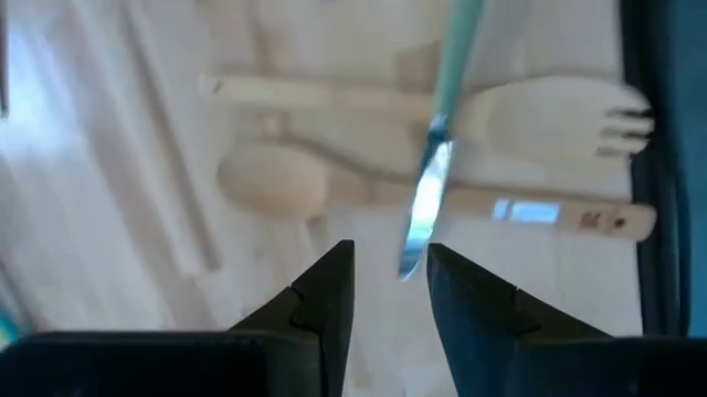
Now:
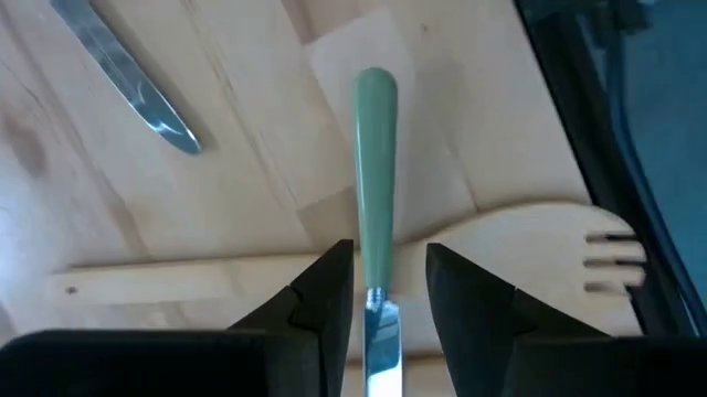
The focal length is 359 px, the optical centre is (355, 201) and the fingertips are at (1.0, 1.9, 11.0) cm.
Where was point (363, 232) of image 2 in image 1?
[441, 74]
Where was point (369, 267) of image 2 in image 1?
[440, 101]
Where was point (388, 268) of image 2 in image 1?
[454, 106]
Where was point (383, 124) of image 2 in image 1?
out of view
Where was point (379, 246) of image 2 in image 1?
[452, 86]
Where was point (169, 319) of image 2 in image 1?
[278, 126]
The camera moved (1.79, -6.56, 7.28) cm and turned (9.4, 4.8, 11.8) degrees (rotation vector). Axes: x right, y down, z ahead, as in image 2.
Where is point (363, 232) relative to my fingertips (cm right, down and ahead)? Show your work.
Same point in image 1: (441, 74)
Lens distortion: small
Without the rotation = (441, 74) rotated by (-9.4, -4.8, -11.8) degrees = (387, 127)
Parallax in y = 127 - 232 = -105 px
Pixels from centre = 127 - 201 = -74 px
Depth = (focal length × move down - pixels from centre × move ahead) / parallax = (359 × (-6.56) - (-74) × 7.28) / (-105) = (-2355.04 - (-538.72)) / (-105) = -1816.32 / (-105) = 17.3 cm
Right of the camera = (x - centre x) × depth / focal length = (363 - 355) × 17.3 / 359 = 0.4 cm
Down from the camera = (y - centre y) × depth / focal length = (232 - 201) × 17.3 / 359 = 1.5 cm
From the fingertips = (right, down, depth) - fingertips = (0.4, 1.5, 17.3) - (1.0, 1.9, 11.0) = (-0.6, -0.4, 6.3) cm
If I closed now, would that point be between the fingertips? no
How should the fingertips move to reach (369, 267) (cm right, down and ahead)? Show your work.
Same point in image 1: (440, 101)
Lens distortion: small
Without the rotation = (440, 101) rotated by (-9.4, -4.8, -11.8) degrees = (391, 151)
Parallax in y = 151 - 267 = -116 px
Pixels from centre = 151 - 201 = -50 px
Depth = (focal length × move down - pixels from centre × move ahead) / parallax = (359 × (-6.56) - (-50) × 7.28) / (-116) = (-2355.04 - (-364)) / (-116) = -1991.04 / (-116) = 17.2 cm
Right of the camera = (x - centre x) × depth / focal length = (369 - 355) × 17.2 / 359 = 0.7 cm
Down from the camera = (y - centre y) × depth / focal length = (267 - 201) × 17.2 / 359 = 3.2 cm
From the fingertips = (right, down, depth) - fingertips = (0.7, 3.2, 17.2) - (1.0, 1.9, 11.0) = (-0.3, 1.3, 6.2) cm
If I closed now, would that point be between the fingertips? no
